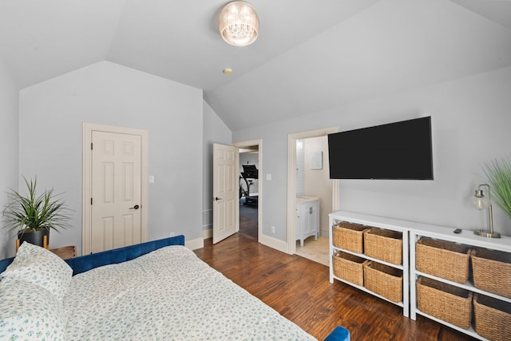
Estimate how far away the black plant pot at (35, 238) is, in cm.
189.6
